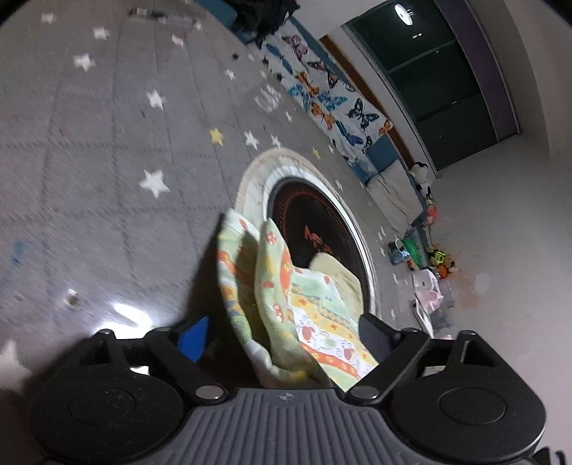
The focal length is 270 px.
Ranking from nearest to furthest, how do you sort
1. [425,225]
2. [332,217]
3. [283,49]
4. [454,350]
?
[454,350]
[332,217]
[283,49]
[425,225]

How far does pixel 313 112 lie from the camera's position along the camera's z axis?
1.62 meters

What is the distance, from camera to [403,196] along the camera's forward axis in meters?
2.14

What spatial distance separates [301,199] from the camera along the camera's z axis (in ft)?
1.18

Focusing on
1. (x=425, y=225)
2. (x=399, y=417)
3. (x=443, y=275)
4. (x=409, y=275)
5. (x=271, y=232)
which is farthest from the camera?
(x=425, y=225)

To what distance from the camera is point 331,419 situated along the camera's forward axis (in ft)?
0.16

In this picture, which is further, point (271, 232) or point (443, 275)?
point (443, 275)

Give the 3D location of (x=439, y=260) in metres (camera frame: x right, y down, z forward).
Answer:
(1.361, 0.075, 2.110)

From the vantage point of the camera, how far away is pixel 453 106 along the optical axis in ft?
7.32

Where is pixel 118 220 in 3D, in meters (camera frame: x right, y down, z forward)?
(-0.107, -0.020, 0.142)

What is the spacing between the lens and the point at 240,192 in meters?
0.25

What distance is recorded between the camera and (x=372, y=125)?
1769 mm

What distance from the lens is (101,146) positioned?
143mm

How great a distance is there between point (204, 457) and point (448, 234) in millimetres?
2798

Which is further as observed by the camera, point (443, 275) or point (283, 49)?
point (443, 275)

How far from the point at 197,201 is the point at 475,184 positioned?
3.13 meters

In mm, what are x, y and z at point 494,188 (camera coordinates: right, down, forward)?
(2185, -672, 2133)

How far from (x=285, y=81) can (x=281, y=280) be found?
168.0cm

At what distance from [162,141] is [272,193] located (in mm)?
143

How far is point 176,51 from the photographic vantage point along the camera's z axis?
0.25m

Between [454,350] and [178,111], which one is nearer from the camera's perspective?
[454,350]

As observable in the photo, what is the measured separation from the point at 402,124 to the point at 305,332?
9.187 feet

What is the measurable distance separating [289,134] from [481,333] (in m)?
2.05
